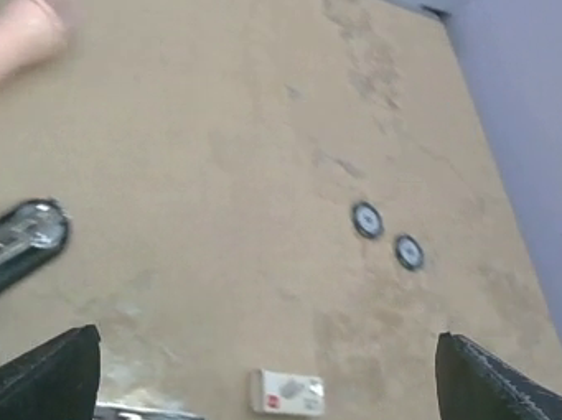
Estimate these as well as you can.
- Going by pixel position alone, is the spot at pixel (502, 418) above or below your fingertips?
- below
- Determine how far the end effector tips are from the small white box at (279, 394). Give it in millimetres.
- 333 mm
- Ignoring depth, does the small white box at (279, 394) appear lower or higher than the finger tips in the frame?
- lower
